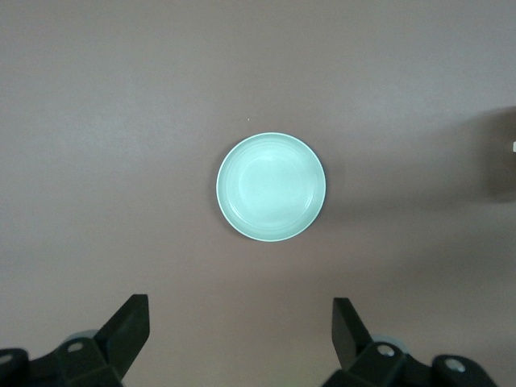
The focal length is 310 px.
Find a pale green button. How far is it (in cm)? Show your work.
Position in the image: (271, 181)
Endpoints: (271, 132), (271, 241)
Apparent span = 241 - 132 = 109 px
Actual span ≈ 18.3 cm
Depth = focal length × actual span / apparent span = 310 × 18.3 / 109 = 52.0 cm
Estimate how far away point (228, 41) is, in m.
0.50
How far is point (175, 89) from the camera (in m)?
0.51
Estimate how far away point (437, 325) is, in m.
0.58
